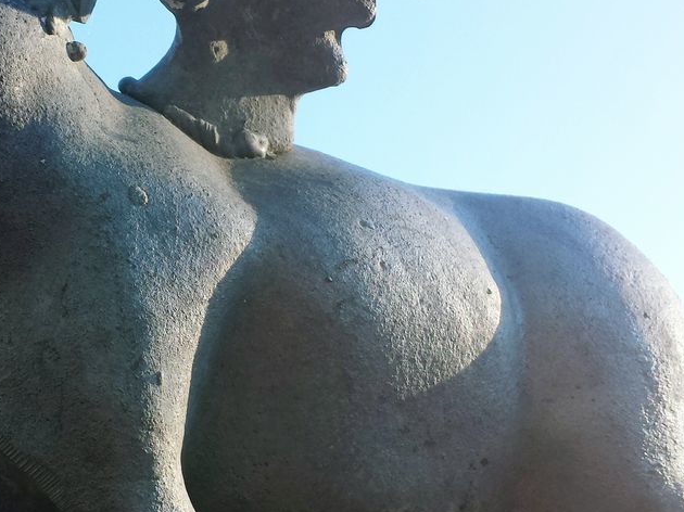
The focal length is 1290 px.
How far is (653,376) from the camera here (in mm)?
2229

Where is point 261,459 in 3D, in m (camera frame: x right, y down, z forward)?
(-0.12, 0.30, 1.90)

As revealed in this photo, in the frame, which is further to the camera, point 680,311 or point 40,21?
point 680,311

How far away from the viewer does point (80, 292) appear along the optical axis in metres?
1.71

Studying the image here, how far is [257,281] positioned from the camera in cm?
190

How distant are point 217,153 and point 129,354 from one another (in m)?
0.45

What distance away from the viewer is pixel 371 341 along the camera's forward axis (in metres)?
1.95

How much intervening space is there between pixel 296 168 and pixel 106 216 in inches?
17.3

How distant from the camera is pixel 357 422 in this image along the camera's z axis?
1.94 metres

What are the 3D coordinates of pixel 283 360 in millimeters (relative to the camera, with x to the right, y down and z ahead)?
(-86, 155, 1906)

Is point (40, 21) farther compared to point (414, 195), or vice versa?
point (414, 195)

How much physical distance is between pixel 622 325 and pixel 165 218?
0.85 metres

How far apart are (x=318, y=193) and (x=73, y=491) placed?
0.62 metres

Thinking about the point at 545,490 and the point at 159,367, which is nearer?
the point at 159,367

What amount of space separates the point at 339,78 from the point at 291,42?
0.10 meters

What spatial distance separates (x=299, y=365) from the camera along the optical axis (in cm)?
191

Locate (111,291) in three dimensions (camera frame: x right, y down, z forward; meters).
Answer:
(-0.31, 0.05, 1.72)

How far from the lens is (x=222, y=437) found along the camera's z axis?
1879 millimetres

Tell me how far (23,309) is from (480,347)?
0.75 m

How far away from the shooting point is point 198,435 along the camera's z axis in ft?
6.11

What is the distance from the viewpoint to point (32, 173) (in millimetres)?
1737
